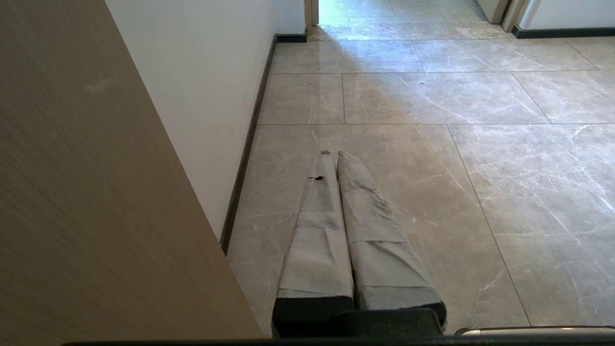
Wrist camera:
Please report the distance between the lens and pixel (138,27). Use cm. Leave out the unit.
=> 48.3
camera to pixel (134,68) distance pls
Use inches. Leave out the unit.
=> 8.2
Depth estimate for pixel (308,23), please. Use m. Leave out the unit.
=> 1.809
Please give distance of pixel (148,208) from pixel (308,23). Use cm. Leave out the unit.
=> 183.7
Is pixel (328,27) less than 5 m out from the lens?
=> Yep.
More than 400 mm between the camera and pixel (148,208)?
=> Nope.
